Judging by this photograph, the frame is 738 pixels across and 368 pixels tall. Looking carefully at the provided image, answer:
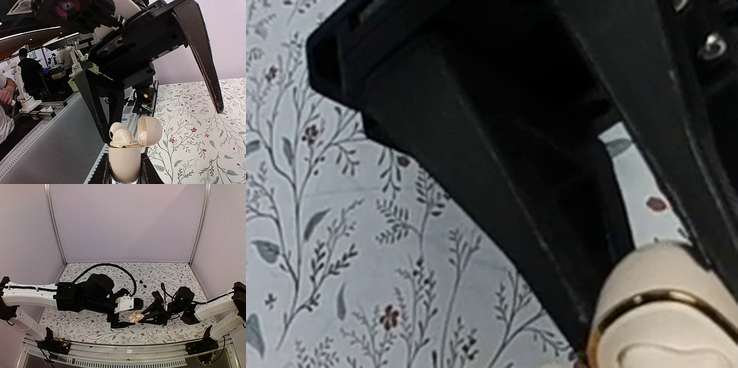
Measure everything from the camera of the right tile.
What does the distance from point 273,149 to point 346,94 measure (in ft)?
1.229

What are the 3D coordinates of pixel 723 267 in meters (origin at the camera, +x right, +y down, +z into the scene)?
(0.035, 0.013, 0.094)

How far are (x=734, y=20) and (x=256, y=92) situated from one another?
18.06 inches

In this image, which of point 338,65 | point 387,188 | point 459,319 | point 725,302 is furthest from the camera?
point 387,188

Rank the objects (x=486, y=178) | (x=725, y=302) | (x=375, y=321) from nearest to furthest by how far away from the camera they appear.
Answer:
(x=725, y=302)
(x=486, y=178)
(x=375, y=321)

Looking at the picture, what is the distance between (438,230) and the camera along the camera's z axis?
0.387 m

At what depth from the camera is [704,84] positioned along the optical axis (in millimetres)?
132

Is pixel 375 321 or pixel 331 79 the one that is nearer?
pixel 331 79

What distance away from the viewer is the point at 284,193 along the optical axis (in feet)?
1.503

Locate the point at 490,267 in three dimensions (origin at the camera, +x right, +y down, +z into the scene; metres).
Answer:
(-0.001, 0.047, 0.362)

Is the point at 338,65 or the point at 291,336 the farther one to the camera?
the point at 291,336

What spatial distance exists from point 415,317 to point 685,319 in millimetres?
300

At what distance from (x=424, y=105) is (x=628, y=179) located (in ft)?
0.790

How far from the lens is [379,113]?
12.7 centimetres

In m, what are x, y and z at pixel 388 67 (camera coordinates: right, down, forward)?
(-0.020, -0.023, 0.125)

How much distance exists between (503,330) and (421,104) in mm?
243

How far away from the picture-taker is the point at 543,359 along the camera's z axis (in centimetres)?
32.8

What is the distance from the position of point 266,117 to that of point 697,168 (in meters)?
0.460

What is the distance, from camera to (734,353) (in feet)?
0.281

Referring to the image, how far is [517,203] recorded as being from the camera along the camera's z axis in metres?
0.111

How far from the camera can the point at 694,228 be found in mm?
96

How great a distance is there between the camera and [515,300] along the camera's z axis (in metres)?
0.348
